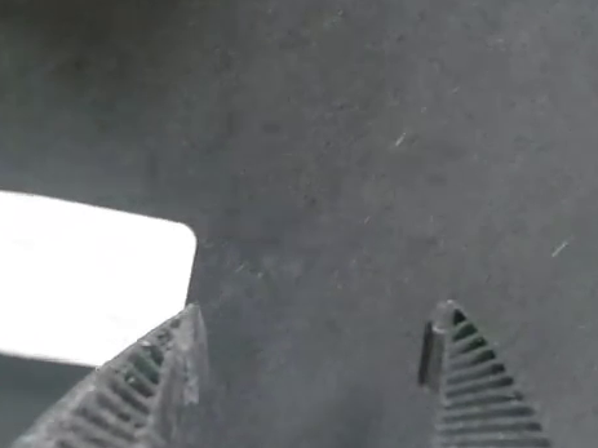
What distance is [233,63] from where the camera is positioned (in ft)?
0.47

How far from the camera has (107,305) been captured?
0.412ft

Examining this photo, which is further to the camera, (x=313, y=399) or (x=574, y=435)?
(x=574, y=435)

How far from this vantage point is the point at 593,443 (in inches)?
6.82

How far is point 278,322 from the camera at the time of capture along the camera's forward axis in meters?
0.14

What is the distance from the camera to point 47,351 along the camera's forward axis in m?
0.12

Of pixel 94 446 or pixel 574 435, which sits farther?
pixel 574 435

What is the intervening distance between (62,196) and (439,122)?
9.9 centimetres

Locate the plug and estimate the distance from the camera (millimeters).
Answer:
(48, 276), 122 millimeters

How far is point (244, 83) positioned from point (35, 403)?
0.09 meters

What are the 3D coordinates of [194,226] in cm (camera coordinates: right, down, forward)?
(-2.5, 0.1, 13.9)

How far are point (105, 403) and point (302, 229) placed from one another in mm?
69

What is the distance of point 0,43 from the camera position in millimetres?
127

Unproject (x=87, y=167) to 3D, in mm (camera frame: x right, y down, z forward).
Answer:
(-49, -13, 132)

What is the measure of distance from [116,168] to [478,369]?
8.8 cm

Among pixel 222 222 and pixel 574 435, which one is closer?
pixel 222 222

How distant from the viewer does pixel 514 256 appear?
0.550ft

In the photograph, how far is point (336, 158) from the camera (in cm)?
15.2
